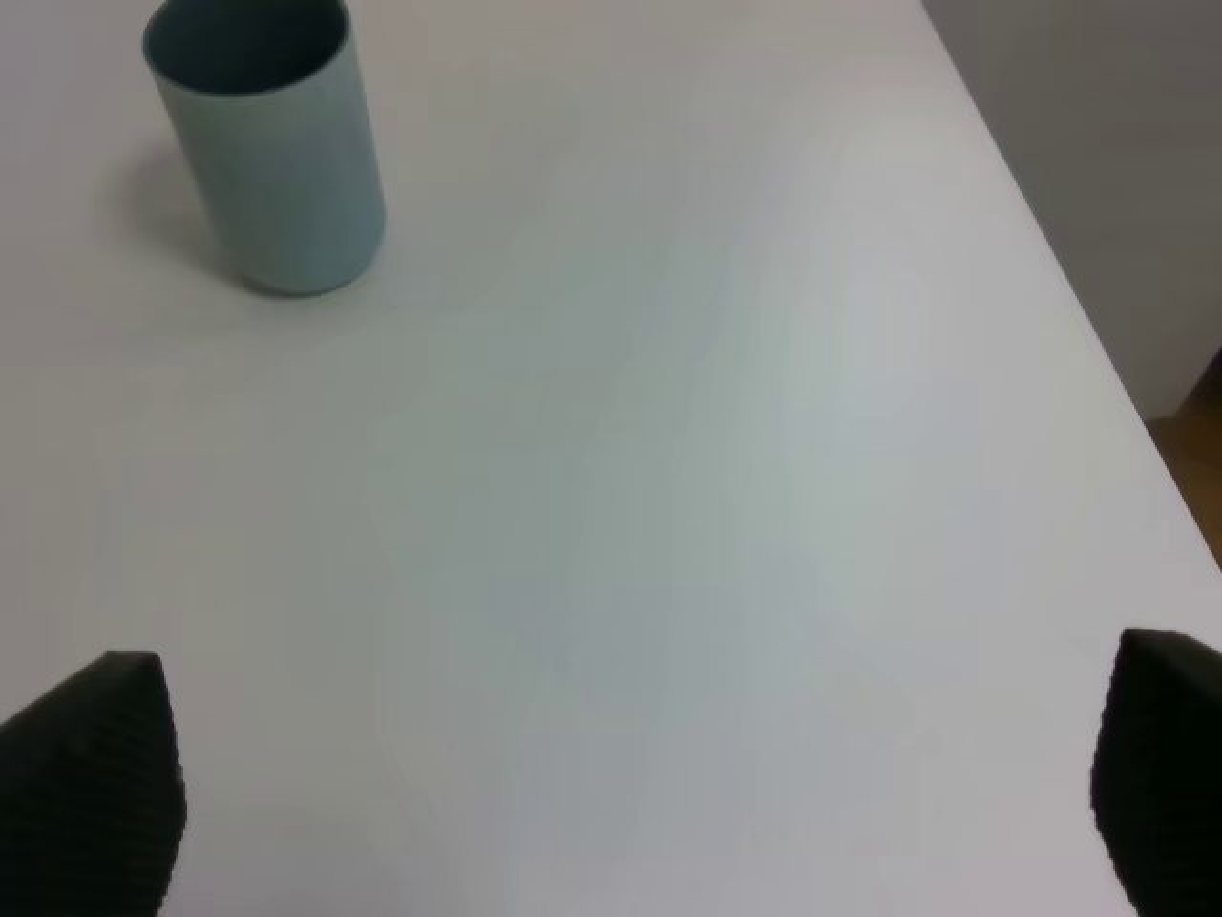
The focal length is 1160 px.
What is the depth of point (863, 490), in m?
0.429
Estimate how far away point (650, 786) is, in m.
0.354
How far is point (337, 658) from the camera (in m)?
0.375
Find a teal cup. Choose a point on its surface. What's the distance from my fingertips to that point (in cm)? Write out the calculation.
Where the fingertips would meet: pixel (639, 749), depth ≈ 12.0 cm
Teal cup: pixel (270, 144), depth ≈ 40.2 cm
Forward = object depth - fingertip depth = 40.2 - 12.0 = 28.2 cm
Right of the fingertips ≈ -12.1 cm
Down from the fingertips ≈ -13.8 cm
Distance = √(forward² + right² + down²) = √(28.2² + (-12.1)² + (-13.8)²) = 33.6 cm
